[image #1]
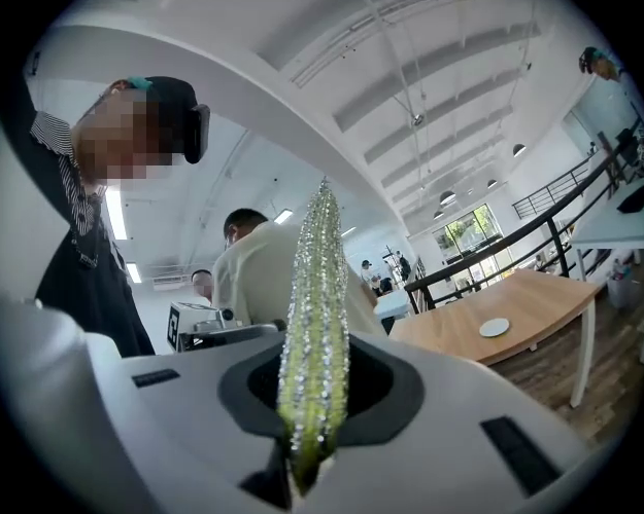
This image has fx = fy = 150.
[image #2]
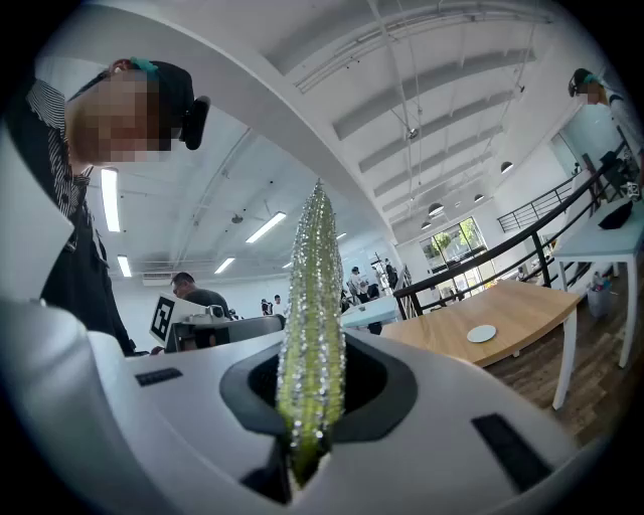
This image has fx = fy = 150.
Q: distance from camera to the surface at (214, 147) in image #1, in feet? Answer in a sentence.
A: From the look of it, the surface at (214, 147) in image #1 is 6 ft from the camera.
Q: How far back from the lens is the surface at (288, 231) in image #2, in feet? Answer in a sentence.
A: The distance between the camera and the surface at (288, 231) in image #2 comes out to 18 ft.
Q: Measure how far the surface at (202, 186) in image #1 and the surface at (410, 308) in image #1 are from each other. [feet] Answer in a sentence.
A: In the real scene, the surface at (202, 186) in image #1 and the surface at (410, 308) in image #1 are separated by 12 ft, point to point.
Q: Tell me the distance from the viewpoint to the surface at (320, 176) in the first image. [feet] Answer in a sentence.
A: The image puts the surface at (320, 176) in the first image at a depth of 12 ft.
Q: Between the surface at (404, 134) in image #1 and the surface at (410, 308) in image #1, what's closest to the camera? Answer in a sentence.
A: Of the surface at (404, 134) in image #1 and the surface at (410, 308) in image #1, nearest the camera position is the surface at (410, 308) in image #1.
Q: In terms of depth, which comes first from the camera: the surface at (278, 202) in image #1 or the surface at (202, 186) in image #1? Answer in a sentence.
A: Between the surface at (278, 202) in image #1 and the surface at (202, 186) in image #1, the one closer to the camera is the surface at (202, 186) in image #1.
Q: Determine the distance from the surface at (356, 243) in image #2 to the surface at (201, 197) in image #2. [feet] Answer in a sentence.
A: The surface at (201, 197) in image #2 lies at a distance from the surface at (356, 243) in image #2 of about 19 ft.
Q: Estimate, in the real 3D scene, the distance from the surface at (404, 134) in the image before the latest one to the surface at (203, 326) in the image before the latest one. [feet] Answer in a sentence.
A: Measured in 3D, the distance from the surface at (404, 134) in the image before the latest one to the surface at (203, 326) in the image before the latest one is 15 ft.
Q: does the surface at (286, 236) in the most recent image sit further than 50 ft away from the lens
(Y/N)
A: N
